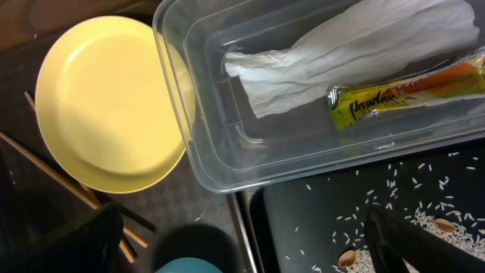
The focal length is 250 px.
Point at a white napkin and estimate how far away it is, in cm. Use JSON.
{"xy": [388, 32], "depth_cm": 20.9}
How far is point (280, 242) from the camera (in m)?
0.264
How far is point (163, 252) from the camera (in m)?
0.287
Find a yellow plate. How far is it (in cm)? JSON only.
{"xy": [108, 125], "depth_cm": 28.0}
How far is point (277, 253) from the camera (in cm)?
26.6
